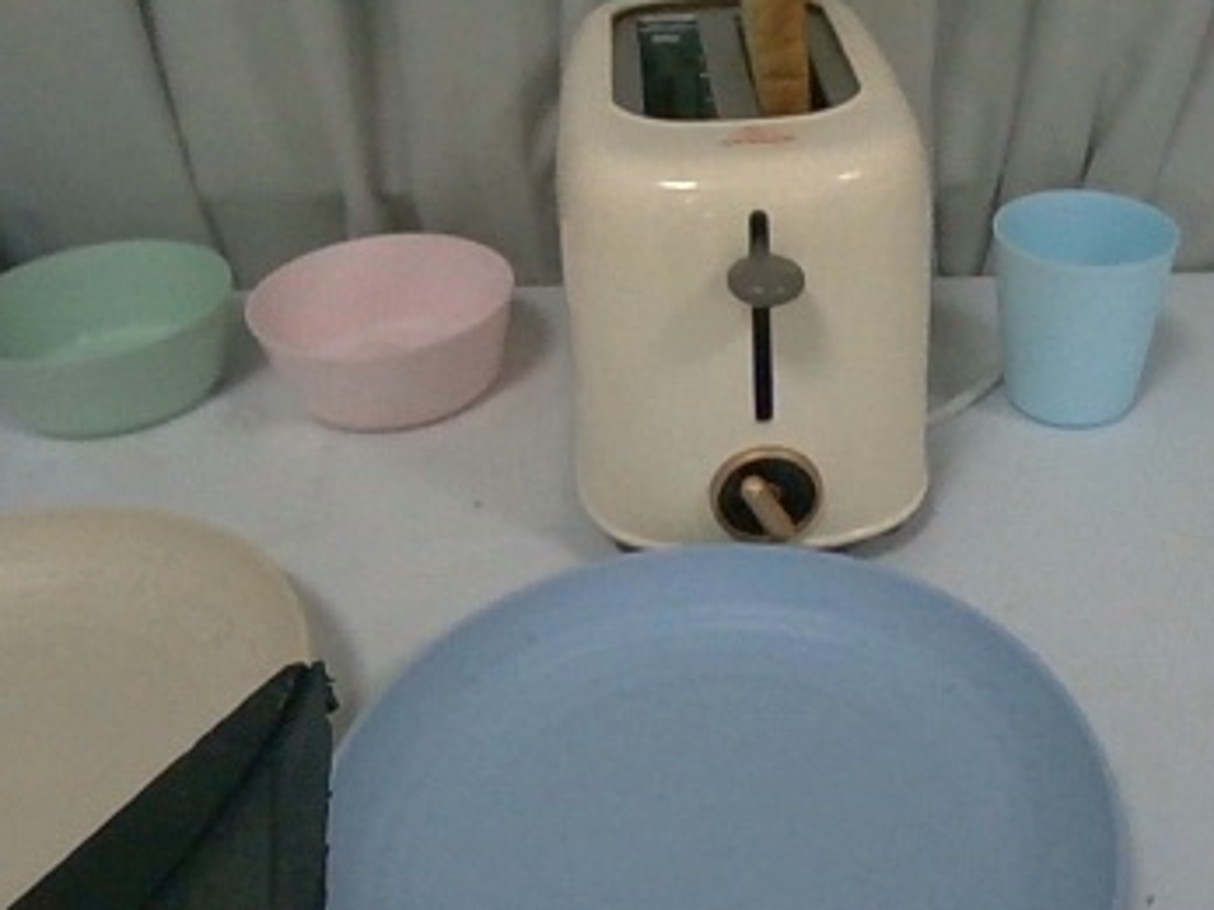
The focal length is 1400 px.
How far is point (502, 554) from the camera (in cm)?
54.5
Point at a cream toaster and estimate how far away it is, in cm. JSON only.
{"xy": [746, 253], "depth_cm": 45.7}
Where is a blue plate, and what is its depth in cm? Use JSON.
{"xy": [732, 841], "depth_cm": 41.4}
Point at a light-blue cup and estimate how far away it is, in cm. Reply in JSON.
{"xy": [1072, 344], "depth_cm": 59.3}
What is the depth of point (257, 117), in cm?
67.5
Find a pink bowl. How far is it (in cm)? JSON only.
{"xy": [365, 292], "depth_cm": 68.4}
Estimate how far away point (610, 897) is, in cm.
39.7
